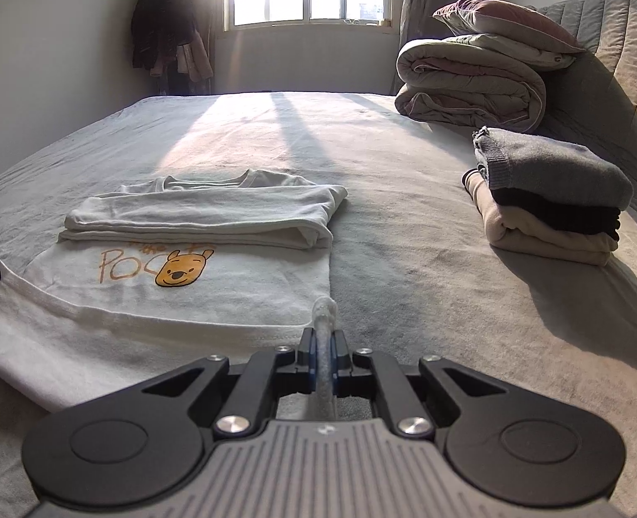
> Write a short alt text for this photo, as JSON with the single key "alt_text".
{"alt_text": "A gripper holds the edge of a white Pooh shirt lying partly folded on a sunlit bed."}
> Give me the range from the camera to the grey bedsheet seen at (405, 242). Give it in inches.
approximately 12in
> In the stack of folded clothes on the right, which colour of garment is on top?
The grey one
> Of the two, the surface at (283, 227) and the surface at (465, 197), which one is farther back?
the surface at (465, 197)
> From where the camera stands, is the surface at (186, 108) or the surface at (303, 202) closer?
the surface at (303, 202)
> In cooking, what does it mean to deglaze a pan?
Adding liquid to loosen the browned bits
> quick check: the surface at (448, 147) or the white Pooh-print T-shirt seen at (247, 276) closer to cam?
the white Pooh-print T-shirt seen at (247, 276)
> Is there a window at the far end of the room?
Yes, there is.
